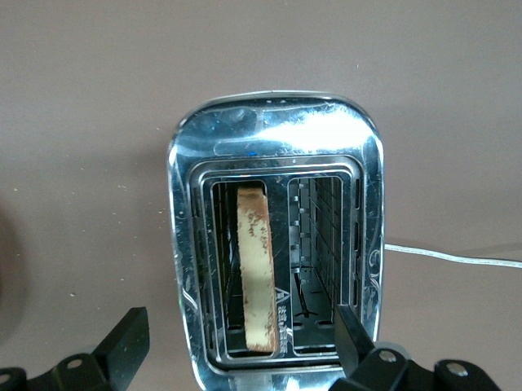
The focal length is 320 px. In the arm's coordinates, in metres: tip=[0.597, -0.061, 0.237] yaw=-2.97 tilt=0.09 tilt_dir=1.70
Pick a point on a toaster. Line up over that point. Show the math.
Toaster: pixel (296, 154)
Spot straight below the gripper: (244, 288)
Gap right in the image ≈ 0.034 m
Gap up in the image ≈ 0.076 m
Image right, in the arm's axes = (cos(yaw), sin(yaw)) = (cos(-2.97), sin(-2.97)) = (-0.985, -0.171)
Image up, in the arm's axes = (-sin(yaw), cos(yaw)) = (0.171, -0.985)
Move = gap right × image right + gap up × image up = 0.034 × (-0.985, -0.171) + 0.076 × (0.171, -0.985) = (-0.020, -0.081) m
Target = tip + move = (0.597, -0.061) + (-0.020, -0.081) = (0.577, -0.142) m
Distance to move = √((-0.020)² + (-0.081)²) = 0.083 m
Lined up before moving (within 0.02 m)? 0.083 ≥ 0.02, so no
